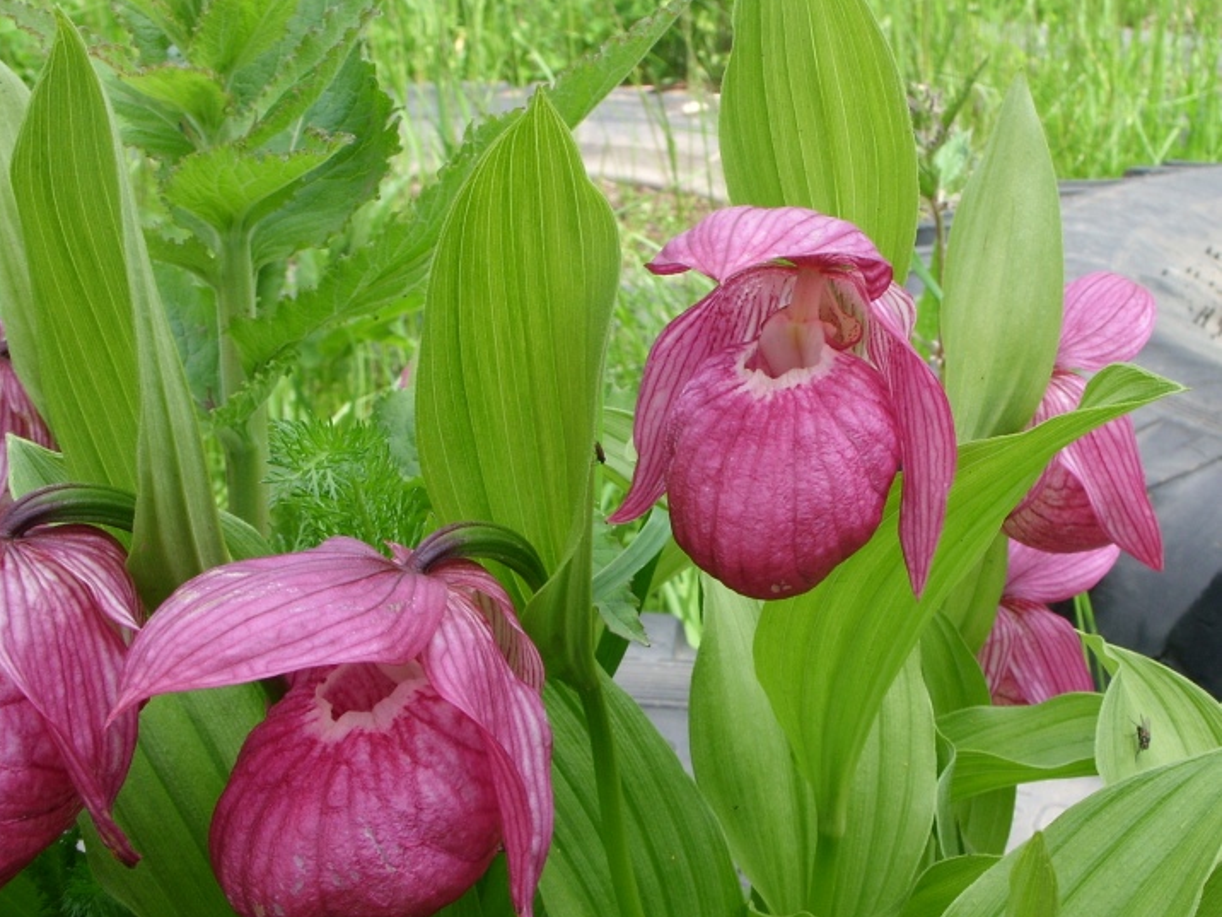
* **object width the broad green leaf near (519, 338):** 4 cm.
